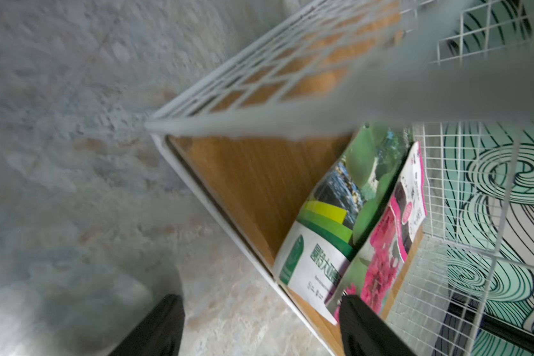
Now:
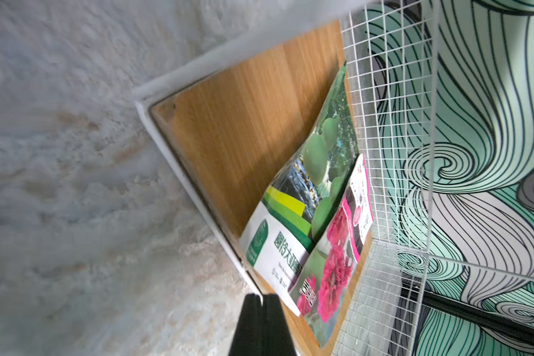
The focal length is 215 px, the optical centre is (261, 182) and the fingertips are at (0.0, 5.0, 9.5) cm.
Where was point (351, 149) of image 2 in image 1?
[404, 138]
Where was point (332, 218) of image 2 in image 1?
[377, 221]
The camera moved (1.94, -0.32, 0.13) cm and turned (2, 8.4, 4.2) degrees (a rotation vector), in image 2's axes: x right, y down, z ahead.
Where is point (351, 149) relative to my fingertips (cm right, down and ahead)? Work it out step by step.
In image 1: (404, 138)
Lens distortion: small
Without the rotation = (404, 138) rotated by (-2, -8.4, -4.2) degrees = (359, 141)
Parallax in x = 359 - 351 = 8 px, too small to triangulate
Estimated depth ≈ 22.6 cm
Right of the camera ≈ 9.4 cm
Down from the camera ≈ -3.3 cm
From the fingertips = (right, down, depth) - fingertips = (9.4, -3.3, 22.6) - (0.0, 5.0, 9.5) = (9.4, -8.3, 13.1) cm
Between the fingers? no
